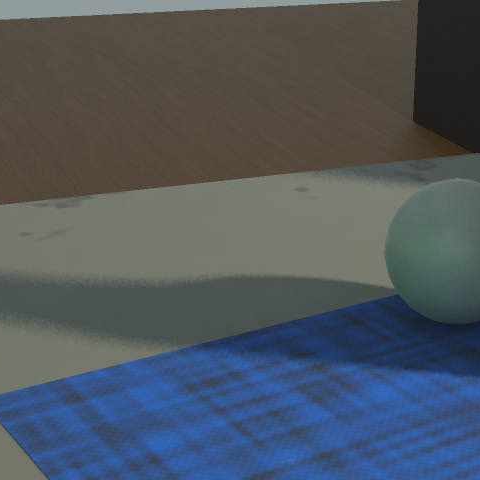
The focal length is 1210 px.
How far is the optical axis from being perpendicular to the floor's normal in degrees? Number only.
20
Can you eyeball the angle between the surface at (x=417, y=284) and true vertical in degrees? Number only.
13
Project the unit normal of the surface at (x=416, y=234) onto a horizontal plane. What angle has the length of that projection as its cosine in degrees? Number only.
26
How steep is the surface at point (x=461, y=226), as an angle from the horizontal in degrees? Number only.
50
